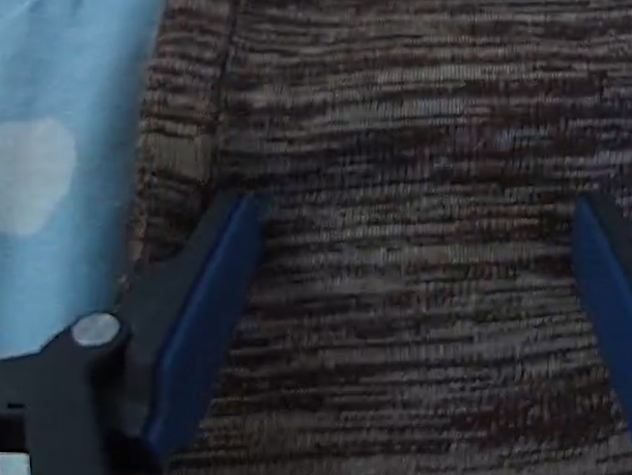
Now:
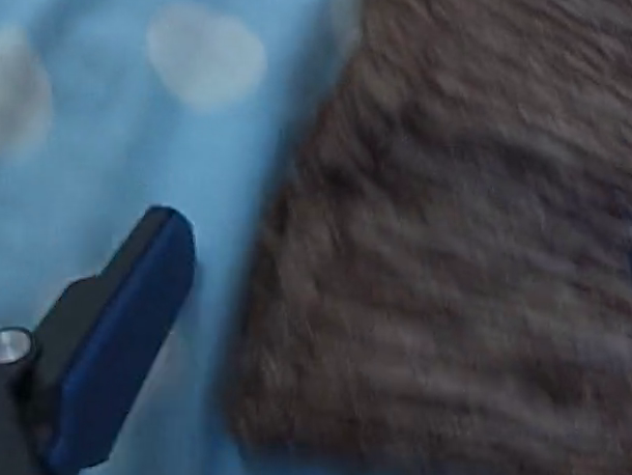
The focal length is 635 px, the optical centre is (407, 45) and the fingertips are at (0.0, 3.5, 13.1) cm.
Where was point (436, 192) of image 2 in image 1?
[288, 234]
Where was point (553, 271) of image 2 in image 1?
[501, 261]
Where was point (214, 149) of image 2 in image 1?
[44, 277]
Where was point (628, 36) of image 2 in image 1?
out of view
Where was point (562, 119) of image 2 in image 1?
[445, 57]
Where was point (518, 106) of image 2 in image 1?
[373, 72]
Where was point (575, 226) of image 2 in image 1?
[513, 191]
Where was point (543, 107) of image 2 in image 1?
[414, 52]
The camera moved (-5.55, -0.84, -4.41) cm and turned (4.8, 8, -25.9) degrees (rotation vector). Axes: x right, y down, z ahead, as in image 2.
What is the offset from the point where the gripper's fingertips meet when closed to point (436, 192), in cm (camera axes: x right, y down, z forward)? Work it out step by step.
Match in image 1: (288, 234)
Lens distortion: small
Without the rotation = (288, 234) rotated by (-4.8, -8, 25.9) degrees = (102, 204)
Disparity in x = 102 − 436 = -334 px
Pixels from centre = 102 − 407 = -305 px
Depth = (focal length × move right − pixels from centre × move ahead) / disparity = (635 × (-5.55) − (-305) × (-4.41)) / (-334) = (-3524.25 − 1345.05) / (-334) = -4869.3 / (-334) = 14.6 cm
Right of the camera = (x − centre x) × depth / focal length = (436 − 407) × 14.6 / 635 = 0.7 cm
Down from the camera = (y − centre y) × depth / focal length = (192 − 45) × 14.6 / 635 = 3.4 cm
From the fingertips = (right, down, depth) − fingertips = (0.7, 3.4, 14.6) − (0.0, 3.5, 13.1) = (0.7, -0.1, 1.5) cm
Between the fingers? maybe
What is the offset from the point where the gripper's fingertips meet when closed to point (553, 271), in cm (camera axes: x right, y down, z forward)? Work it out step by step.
Match in image 1: (501, 261)
Lens distortion: large, but it has little effect on this depth
Without the rotation = (501, 261) rotated by (-4.8, -8, 25.9) degrees = (297, 321)
Disparity in x = 297 − 553 = -256 px
Pixels from centre = 297 − 407 = -110 px
Depth = (focal length × move right − pixels from centre × move ahead) / disparity = (635 × (-5.55) − (-110) × (-4.41)) / (-256) = (-3524.25 − 485.1) / (-256) = -4009.35 / (-256) = 15.7 cm
Right of the camera ≈ 3.8 cm
Down from the camera ≈ 5.9 cm
From the fingertips = (right, down, depth) − fingertips = (3.8, 5.9, 15.7) − (0.0, 3.5, 13.1) = (3.8, 2.4, 2.6) cm
Between the fingers? no
